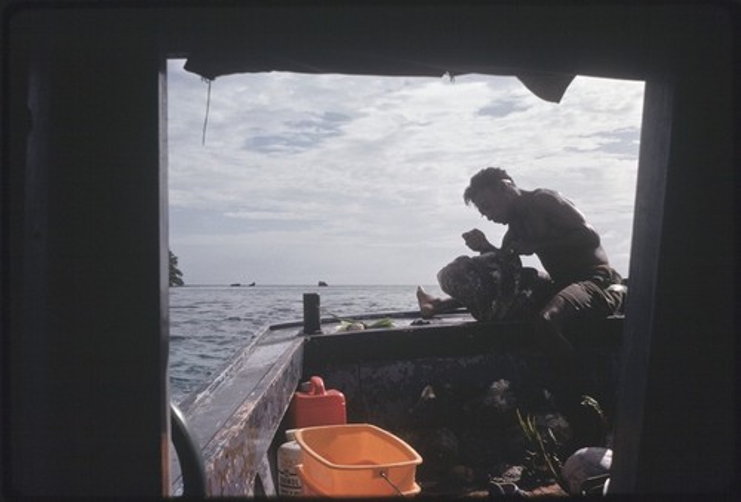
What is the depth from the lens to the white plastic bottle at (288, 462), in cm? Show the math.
Opposite edges: (288, 429), (290, 496)
Physical size across the view ~ 38.7 cm
Size in the image = sqrt((290 - 288)**2 + (496 - 429)**2) = 67 px
Focal length ~ 580 px
Depth = focal length * physical size / size in the image = 580 * 38.7 / 67 = 335.0 cm
